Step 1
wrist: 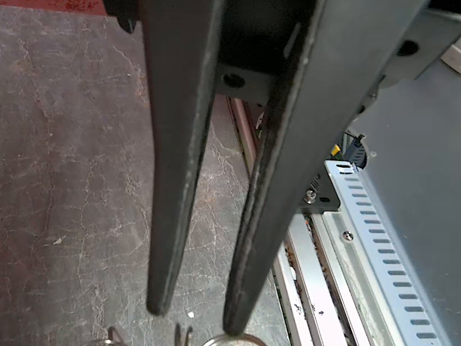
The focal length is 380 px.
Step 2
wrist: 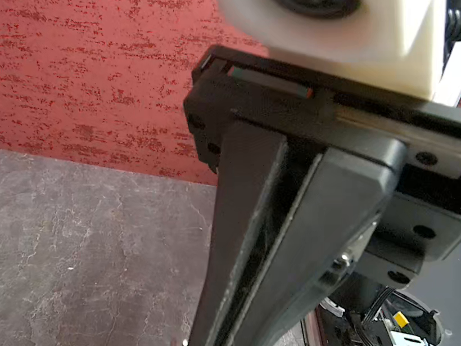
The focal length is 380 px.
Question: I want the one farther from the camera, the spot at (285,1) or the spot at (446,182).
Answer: spot at (446,182)

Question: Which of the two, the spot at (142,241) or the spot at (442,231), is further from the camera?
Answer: spot at (142,241)

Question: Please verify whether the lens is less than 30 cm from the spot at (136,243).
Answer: no

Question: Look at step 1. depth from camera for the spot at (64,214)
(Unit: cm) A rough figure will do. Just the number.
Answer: 32

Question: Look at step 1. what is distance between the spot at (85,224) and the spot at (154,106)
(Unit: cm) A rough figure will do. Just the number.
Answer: 27

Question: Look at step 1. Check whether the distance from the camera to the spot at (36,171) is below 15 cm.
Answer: no

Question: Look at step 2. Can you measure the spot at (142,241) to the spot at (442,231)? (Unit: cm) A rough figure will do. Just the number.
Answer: 41

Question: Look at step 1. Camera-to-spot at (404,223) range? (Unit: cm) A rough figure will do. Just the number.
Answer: 42

